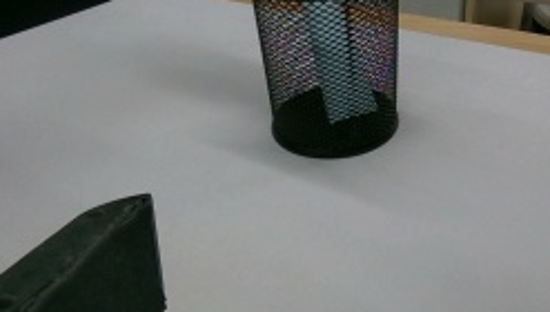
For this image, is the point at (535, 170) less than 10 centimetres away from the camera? no
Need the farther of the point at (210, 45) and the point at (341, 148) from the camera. the point at (210, 45)
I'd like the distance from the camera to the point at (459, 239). approx. 21.9 centimetres
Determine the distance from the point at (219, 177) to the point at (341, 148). approx. 7.4 centimetres
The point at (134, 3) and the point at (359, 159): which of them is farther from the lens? the point at (134, 3)
